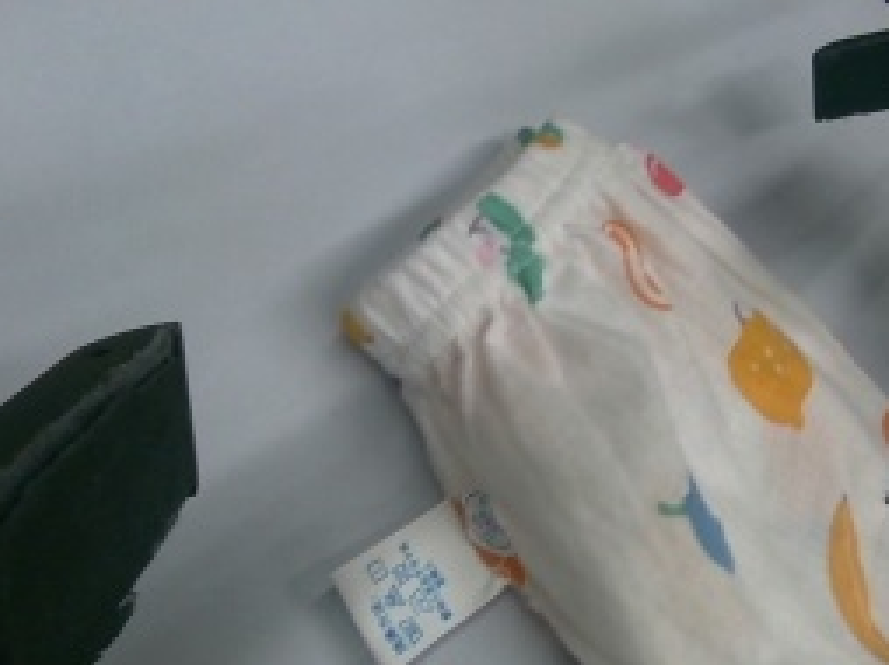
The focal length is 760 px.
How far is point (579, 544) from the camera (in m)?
0.140
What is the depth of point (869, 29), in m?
0.380
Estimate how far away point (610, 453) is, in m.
0.142
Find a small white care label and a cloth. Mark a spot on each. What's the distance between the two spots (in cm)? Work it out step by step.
Small white care label: at (411, 582), depth ≈ 14.3 cm
Cloth: at (540, 372), depth ≈ 14.7 cm
Difference across the image ≈ 4.6 cm
Depth difference = 14.7 - 14.3 = 0.4 cm
Straight-line distance = √(difference across the image² + depth difference²) = √(4.6² + 0.4²) = 4.6 cm
